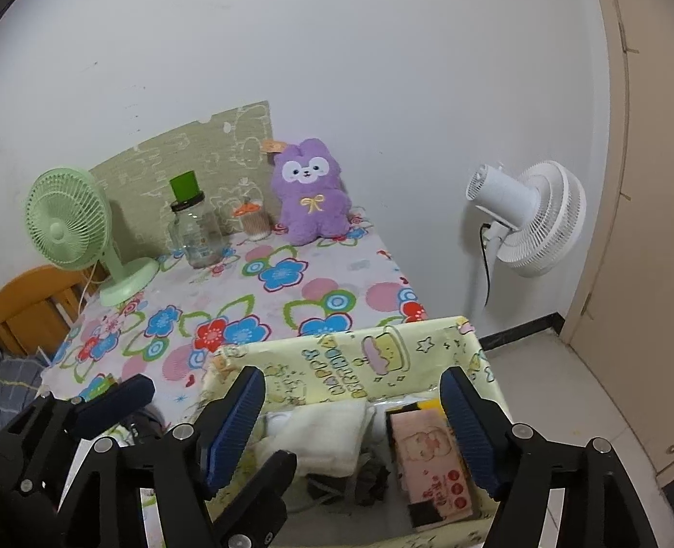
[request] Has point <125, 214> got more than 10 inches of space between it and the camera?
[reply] Yes
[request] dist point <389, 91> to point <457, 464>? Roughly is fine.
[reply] 27 inches
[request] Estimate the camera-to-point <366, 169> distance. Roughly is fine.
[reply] 26 inches
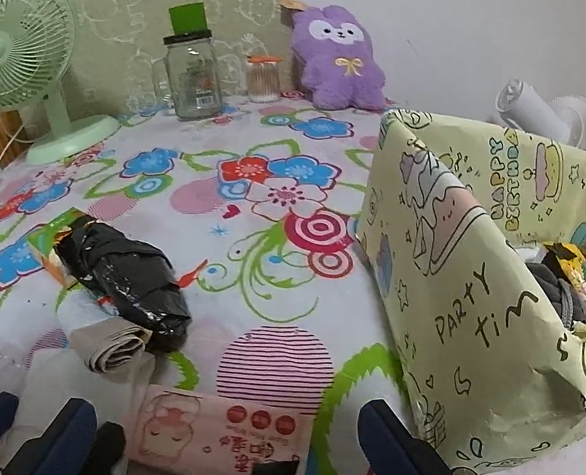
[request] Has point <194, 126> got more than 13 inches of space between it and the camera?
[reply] Yes
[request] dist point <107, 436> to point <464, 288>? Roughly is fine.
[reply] 5 inches
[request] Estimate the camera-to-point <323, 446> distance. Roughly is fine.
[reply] 5 inches
